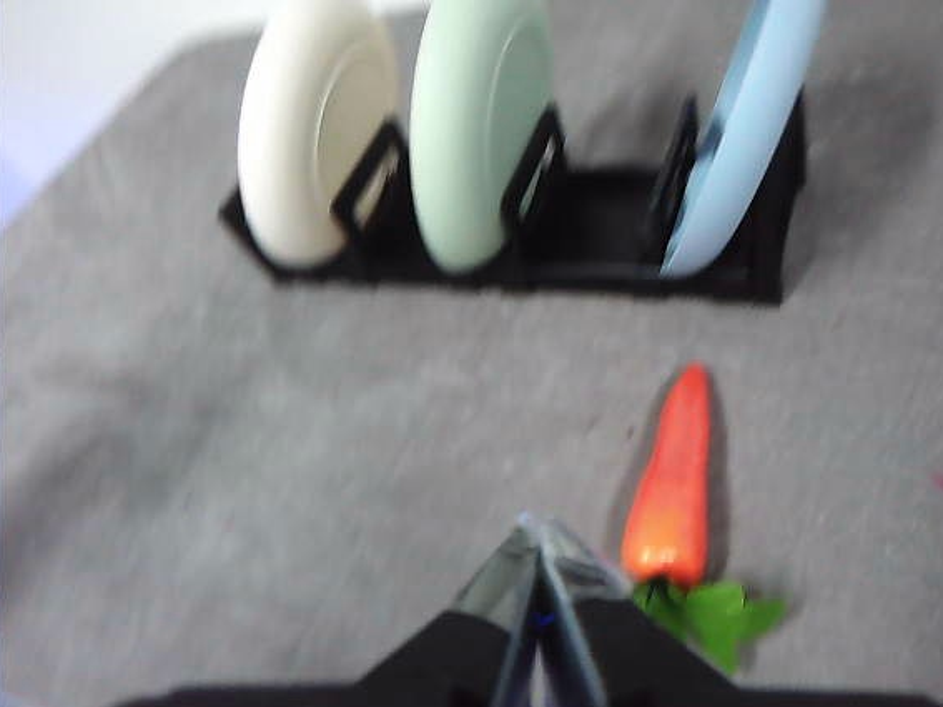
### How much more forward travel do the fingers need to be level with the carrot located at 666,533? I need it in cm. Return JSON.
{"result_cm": 19.0}

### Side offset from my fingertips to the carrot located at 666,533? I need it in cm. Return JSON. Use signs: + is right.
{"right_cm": 6.0}

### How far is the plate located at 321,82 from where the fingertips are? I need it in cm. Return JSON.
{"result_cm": 41.3}

